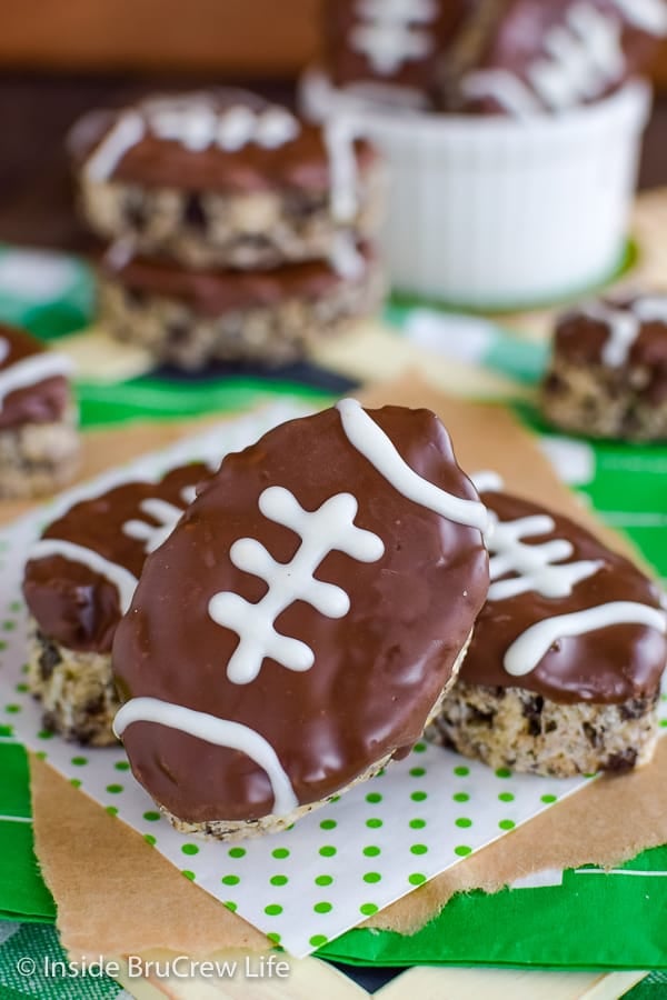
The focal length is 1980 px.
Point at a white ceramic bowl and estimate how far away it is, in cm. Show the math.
Location: (501, 195)
Edges: (305, 108), (628, 205)
Apparent span = √((628 − 305)² + (205 − 108)²) = 337 px
Physical span ≈ 9.2 cm
Depth = focal length × physical span ÷ apparent span = 1980 × 9.2 ÷ 337 = 54.1 cm
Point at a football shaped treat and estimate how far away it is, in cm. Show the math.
Location: (300, 620)
Edges: (170, 817), (434, 417)
Apparent span = √((434 − 170)² + (817 − 417)²) = 479 px
Physical span ≈ 8.1 cm
Depth = focal length × physical span ÷ apparent span = 1980 × 8.1 ÷ 479 = 33.5 cm
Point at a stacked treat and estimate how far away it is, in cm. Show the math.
Location: (228, 227)
Edges: (75, 165), (381, 285)
Apparent span = √((381 − 75)² + (285 − 165)²) = 329 px
Physical span ≈ 8.3 cm
Depth = focal length × physical span ÷ apparent span = 1980 × 8.3 ÷ 329 = 50.0 cm
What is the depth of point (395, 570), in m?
0.34
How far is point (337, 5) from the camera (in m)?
0.54
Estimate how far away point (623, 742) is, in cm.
35.8
